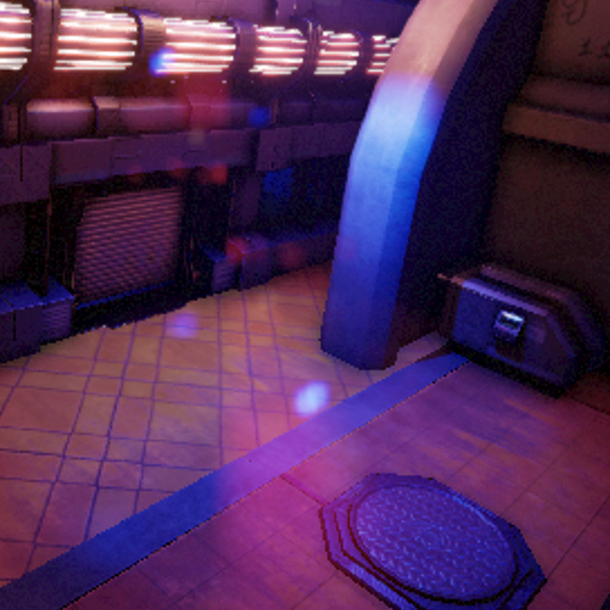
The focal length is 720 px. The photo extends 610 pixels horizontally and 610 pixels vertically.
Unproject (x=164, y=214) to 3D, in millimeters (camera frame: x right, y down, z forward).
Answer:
(-2416, -1572, 11873)

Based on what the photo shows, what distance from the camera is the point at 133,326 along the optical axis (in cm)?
1116

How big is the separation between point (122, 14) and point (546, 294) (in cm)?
748

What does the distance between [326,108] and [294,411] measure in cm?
656

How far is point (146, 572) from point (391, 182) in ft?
19.3

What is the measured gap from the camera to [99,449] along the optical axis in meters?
8.27

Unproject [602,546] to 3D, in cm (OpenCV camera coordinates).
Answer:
(308, 248, 848)

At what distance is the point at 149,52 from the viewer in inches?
348

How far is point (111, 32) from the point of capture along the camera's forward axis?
8375mm

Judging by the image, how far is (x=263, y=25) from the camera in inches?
442

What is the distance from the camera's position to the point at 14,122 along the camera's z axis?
27.7 ft

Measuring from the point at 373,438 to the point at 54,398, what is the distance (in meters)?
4.06

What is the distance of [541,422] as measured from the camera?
10.7 m

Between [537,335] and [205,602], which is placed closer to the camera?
[205,602]

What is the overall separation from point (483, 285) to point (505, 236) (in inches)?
70.5

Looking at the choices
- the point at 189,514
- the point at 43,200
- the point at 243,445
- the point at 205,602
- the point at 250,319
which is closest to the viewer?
the point at 205,602

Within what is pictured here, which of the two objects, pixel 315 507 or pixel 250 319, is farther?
pixel 250 319

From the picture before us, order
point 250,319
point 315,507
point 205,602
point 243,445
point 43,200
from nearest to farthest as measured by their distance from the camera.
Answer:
1. point 205,602
2. point 315,507
3. point 243,445
4. point 43,200
5. point 250,319

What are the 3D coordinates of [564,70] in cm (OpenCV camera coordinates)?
(427, -398, 1211)

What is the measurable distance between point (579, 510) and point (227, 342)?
16.9 ft

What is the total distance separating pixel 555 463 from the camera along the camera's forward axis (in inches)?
386

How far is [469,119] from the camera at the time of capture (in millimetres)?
11196

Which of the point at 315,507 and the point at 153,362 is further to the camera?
the point at 153,362
